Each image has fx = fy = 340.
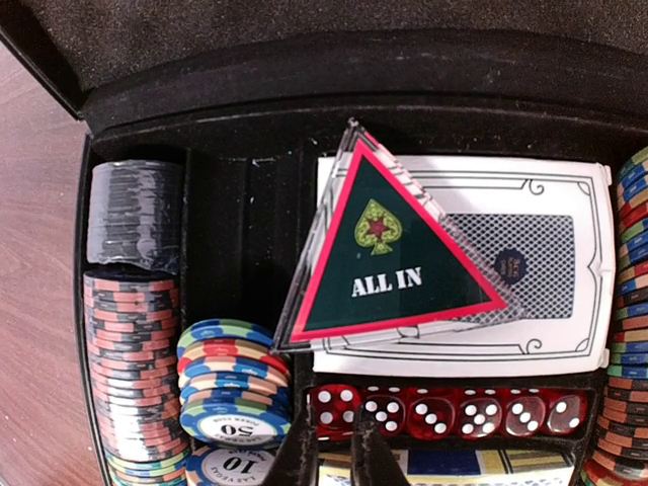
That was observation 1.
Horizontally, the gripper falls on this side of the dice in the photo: left
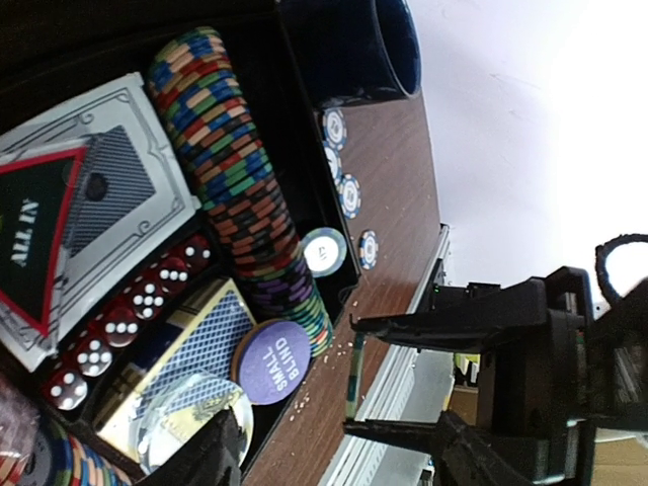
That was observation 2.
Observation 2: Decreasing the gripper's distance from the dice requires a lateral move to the left.
